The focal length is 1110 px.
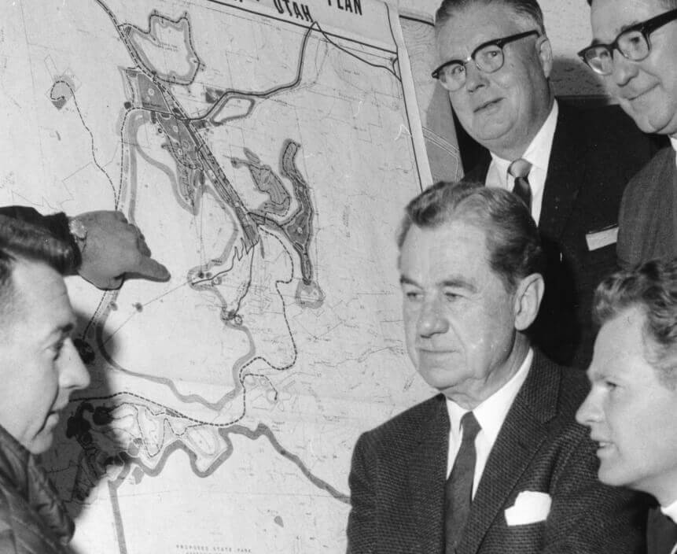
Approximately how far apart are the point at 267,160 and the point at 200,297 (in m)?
0.52

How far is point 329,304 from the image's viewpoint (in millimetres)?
3164

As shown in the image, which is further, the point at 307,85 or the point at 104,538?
the point at 307,85

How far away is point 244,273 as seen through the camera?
2.99 metres

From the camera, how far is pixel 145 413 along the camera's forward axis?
268cm

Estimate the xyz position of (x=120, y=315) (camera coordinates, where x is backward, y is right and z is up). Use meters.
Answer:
(-2.69, -0.53, -0.09)

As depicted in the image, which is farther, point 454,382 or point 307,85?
point 307,85

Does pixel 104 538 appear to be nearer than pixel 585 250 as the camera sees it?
Yes

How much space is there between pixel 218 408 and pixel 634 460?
1065 mm

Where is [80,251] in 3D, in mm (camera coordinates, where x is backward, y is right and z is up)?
(-2637, -612, 61)

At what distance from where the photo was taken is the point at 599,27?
9.09ft

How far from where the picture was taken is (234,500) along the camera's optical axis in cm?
274

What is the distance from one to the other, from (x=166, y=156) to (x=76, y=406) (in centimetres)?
72

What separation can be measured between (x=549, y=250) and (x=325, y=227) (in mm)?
651

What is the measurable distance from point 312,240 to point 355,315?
9.8 inches

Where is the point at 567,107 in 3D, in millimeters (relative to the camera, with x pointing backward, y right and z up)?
(-3477, 715, 530)

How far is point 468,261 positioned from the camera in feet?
8.78

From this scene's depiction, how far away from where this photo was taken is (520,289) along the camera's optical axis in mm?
2713

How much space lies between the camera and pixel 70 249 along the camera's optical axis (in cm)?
231

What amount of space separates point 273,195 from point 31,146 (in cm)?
73

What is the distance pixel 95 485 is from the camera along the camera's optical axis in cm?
255
